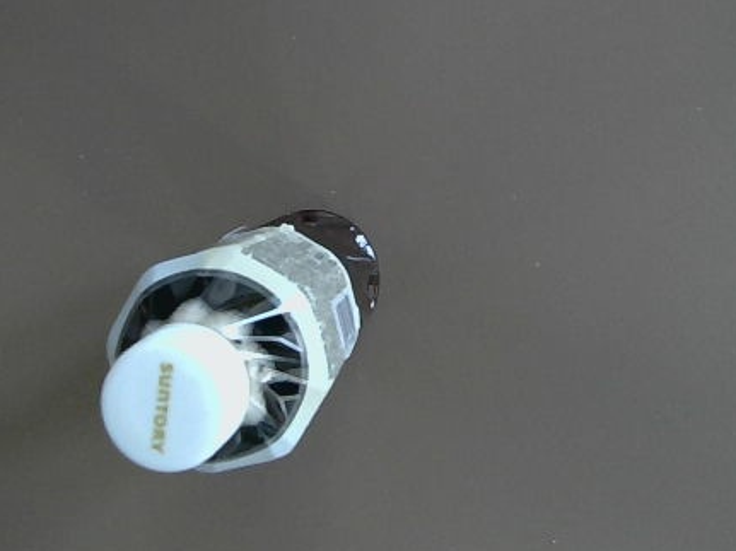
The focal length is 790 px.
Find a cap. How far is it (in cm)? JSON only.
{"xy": [173, 398], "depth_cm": 18.4}
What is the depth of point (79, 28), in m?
0.39
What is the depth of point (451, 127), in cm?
36.9
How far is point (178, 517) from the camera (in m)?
0.39
